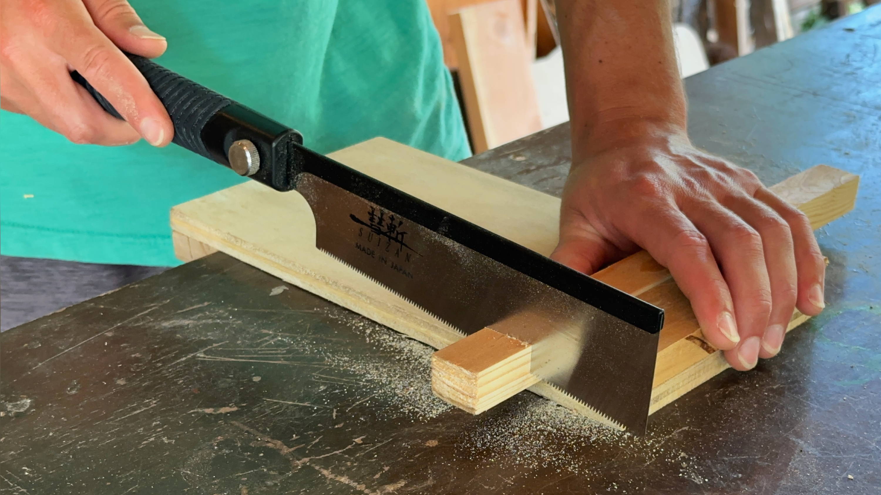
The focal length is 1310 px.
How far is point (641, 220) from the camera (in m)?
0.773
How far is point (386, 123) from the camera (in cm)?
109.7
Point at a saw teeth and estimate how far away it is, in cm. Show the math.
Position in the image: (588, 406)
Edge pixels: (321, 250), (625, 430)
Size in pixels = sqrt((625 - 321)^2 + (430 - 250)^2) = 353 px
Actual size: about 19.0 cm
Distance = focal length * actual size / size in pixels = 1310 * 19.0 / 353 = 70.5 cm
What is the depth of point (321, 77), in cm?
105.3
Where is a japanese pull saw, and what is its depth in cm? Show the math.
Position in the image: (433, 253)
Edge pixels: (76, 77), (653, 376)
Size in pixels = sqrt((653 - 76)^2 + (376 - 77)^2) = 650 px
Actual size: about 37.0 cm
Distance = focal length * actual size / size in pixels = 1310 * 37.0 / 650 = 74.6 cm
